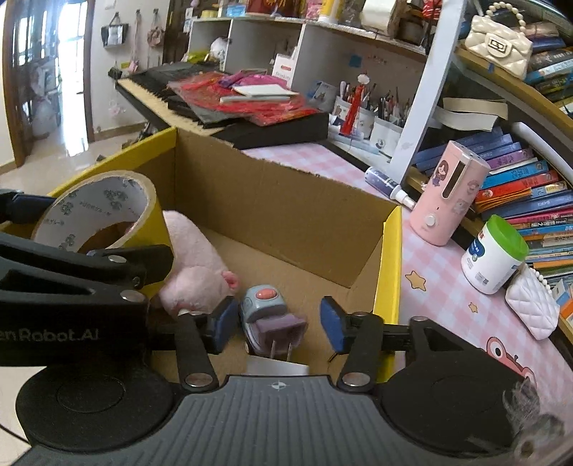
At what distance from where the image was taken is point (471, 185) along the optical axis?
0.322 m

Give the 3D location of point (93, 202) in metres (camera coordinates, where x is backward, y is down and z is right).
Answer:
(-0.154, -0.025, -0.128)

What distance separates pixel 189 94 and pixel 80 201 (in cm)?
54.3

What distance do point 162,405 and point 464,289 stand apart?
43.0 cm

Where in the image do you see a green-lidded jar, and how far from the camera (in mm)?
(494, 254), 302 mm

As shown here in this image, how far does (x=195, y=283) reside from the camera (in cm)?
19.1

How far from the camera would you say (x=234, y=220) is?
296 millimetres

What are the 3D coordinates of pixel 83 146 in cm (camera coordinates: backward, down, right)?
(-188.1, -84.7, -177.8)

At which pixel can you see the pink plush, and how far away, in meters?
(197,265), 0.201 meters

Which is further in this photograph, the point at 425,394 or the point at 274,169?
the point at 274,169

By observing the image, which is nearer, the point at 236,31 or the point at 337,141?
the point at 337,141

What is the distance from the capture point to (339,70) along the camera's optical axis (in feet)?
2.458

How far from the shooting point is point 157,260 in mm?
119

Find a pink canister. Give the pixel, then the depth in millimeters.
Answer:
(447,200), 352 millimeters

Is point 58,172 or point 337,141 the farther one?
point 58,172

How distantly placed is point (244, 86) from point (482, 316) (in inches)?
28.77

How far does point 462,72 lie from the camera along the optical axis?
1.246ft

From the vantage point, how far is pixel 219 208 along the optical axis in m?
0.293

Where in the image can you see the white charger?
[277, 366]

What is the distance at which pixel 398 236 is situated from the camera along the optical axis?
0.598ft

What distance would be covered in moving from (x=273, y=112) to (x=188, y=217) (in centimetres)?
34.9

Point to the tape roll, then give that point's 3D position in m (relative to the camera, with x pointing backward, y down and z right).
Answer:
[96,212], at (-0.159, -0.019, -0.128)

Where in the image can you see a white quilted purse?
(533, 308)
